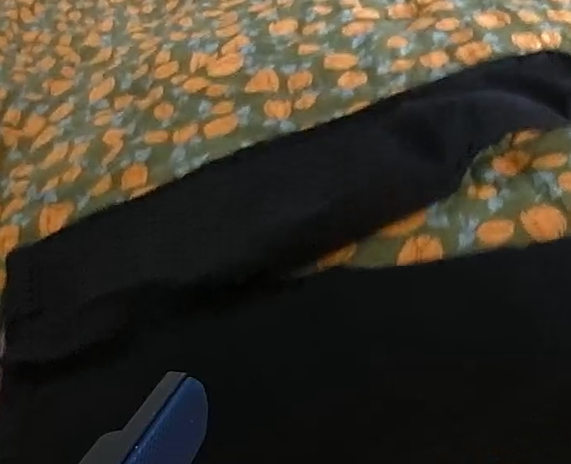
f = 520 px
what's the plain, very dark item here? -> a black garment
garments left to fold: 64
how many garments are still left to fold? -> There are 64 garments left to fold.
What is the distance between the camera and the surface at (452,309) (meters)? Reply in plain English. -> Maybe 0.330 m.
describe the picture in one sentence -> A black garment is laid out on a green fabric with an orange floral-looking print, with part of a blue and grey gripper showing at the edge.
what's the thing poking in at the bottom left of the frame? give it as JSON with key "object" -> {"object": "gripper finger"}
